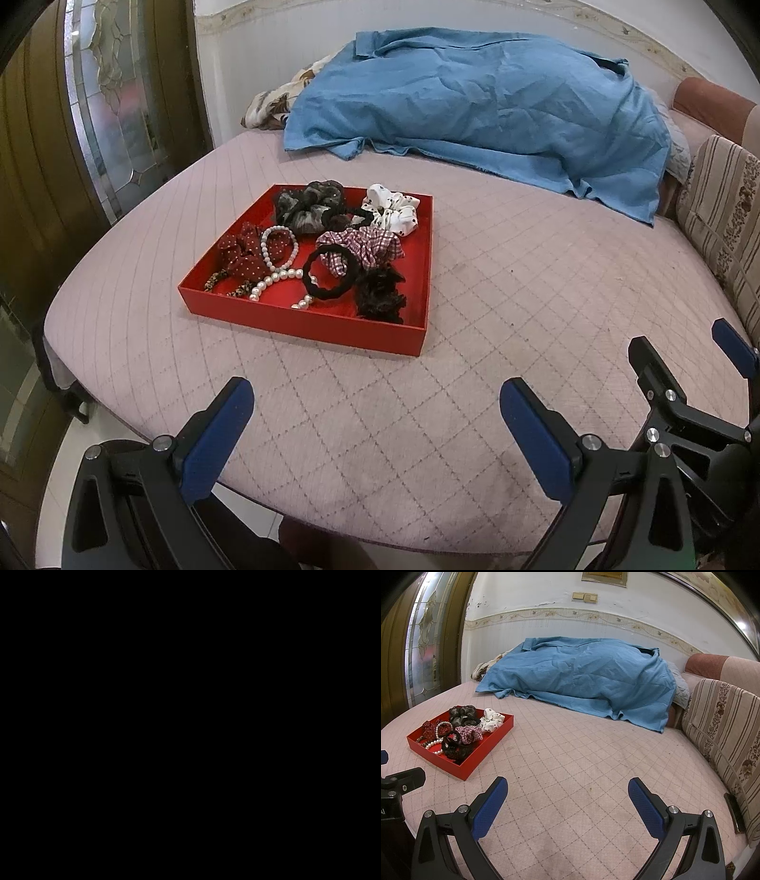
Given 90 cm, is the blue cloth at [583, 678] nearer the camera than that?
yes

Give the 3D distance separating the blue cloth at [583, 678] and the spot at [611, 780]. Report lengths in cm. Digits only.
46.7

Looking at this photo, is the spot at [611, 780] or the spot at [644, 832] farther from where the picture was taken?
spot at [611, 780]

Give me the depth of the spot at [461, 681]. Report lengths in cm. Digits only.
102.6

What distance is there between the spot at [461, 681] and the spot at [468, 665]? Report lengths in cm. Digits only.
16.9

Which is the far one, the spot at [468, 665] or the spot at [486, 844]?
spot at [468, 665]

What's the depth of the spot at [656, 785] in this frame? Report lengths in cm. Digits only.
27.5

